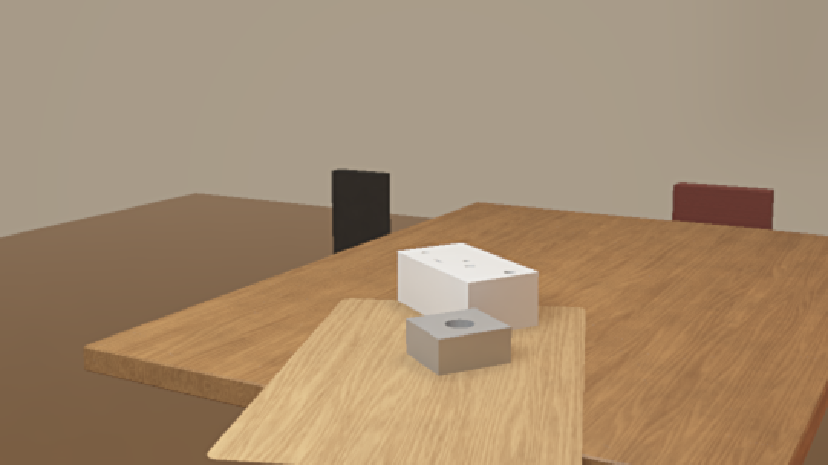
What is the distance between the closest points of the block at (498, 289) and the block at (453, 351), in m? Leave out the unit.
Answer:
0.013
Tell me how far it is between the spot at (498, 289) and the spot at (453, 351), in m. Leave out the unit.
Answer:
0.144
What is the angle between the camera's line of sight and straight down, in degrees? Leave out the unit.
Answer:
78
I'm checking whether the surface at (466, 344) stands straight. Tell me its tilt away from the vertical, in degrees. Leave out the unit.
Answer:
0
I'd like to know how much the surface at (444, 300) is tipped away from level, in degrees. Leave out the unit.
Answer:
90
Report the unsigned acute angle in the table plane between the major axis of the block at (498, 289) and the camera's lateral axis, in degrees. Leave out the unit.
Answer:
62
